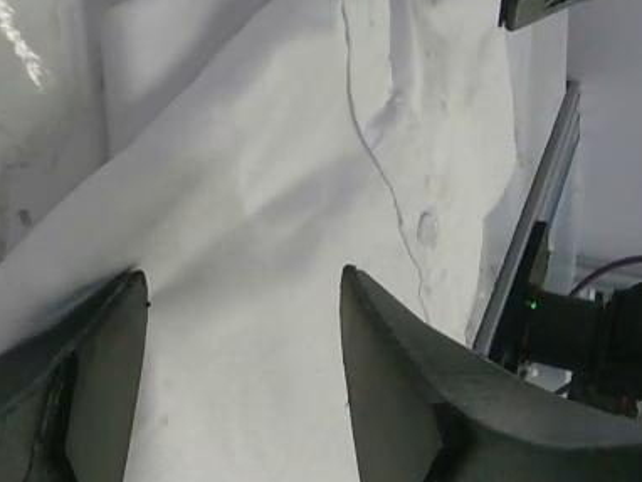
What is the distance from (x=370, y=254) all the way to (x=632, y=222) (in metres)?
0.744

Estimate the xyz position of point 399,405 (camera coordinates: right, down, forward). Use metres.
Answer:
(0.010, 0.022, 0.093)

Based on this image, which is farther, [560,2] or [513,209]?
[513,209]

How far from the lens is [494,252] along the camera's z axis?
1.672 ft

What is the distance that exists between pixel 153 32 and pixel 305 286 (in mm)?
89

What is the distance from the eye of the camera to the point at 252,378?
18.5 cm

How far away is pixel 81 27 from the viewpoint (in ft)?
0.420

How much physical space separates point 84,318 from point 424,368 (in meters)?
0.055

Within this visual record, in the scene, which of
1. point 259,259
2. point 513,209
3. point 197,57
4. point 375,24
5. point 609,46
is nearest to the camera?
point 197,57

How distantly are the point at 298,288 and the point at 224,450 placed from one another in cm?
5.0

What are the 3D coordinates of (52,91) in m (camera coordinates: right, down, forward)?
(-0.053, -0.030, 0.124)

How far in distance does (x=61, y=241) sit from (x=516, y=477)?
9.8 centimetres

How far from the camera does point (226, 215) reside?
16.4 centimetres

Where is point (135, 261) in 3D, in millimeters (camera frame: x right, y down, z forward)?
(-41, 4, 141)

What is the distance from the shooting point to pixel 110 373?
0.358ft

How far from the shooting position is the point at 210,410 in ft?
0.573

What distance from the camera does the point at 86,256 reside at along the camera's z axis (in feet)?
0.420

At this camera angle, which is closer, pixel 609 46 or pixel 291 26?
pixel 291 26

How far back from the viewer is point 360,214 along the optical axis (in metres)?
0.219

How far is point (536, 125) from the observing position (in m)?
0.573

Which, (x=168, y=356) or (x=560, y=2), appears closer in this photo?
(x=168, y=356)

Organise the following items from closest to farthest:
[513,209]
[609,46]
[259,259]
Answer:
1. [259,259]
2. [513,209]
3. [609,46]

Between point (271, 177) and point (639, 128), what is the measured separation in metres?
0.711
